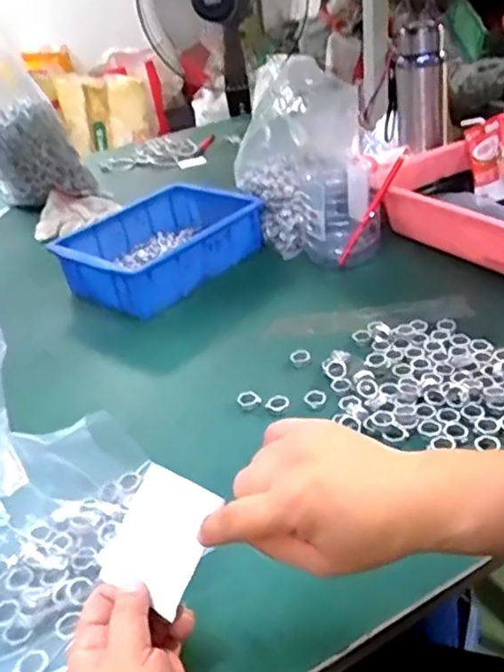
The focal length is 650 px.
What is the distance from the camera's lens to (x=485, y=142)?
0.857 m

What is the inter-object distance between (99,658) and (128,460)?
219 millimetres

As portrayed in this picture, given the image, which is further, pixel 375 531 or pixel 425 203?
pixel 425 203

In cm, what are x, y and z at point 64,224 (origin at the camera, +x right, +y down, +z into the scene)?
(-29.5, -17.5, 102.6)

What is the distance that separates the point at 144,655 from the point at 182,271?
1.686 feet

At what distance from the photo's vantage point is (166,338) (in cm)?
76.9

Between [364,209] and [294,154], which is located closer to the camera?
[364,209]

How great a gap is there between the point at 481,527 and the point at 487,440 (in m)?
0.218

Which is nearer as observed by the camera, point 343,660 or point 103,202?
point 343,660

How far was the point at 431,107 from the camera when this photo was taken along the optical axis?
90.1 centimetres

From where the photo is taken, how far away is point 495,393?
0.566 meters

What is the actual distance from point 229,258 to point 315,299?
13.1 cm

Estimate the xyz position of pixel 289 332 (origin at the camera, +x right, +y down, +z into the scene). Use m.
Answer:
(0.043, -0.003, 0.733)

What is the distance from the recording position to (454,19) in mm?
2203

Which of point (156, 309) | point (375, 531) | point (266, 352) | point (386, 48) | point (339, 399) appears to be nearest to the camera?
point (375, 531)

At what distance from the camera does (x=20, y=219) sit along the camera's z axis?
3.699 feet

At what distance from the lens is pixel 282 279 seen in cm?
84.3

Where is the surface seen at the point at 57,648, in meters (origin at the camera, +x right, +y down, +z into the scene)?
(-0.125, 0.201, 0.413)

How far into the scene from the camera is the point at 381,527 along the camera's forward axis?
1.026 ft

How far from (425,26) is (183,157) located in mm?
565

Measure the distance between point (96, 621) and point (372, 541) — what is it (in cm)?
16.7

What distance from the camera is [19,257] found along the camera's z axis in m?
1.134

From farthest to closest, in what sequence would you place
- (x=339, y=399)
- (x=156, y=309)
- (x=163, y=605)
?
(x=156, y=309) > (x=339, y=399) > (x=163, y=605)
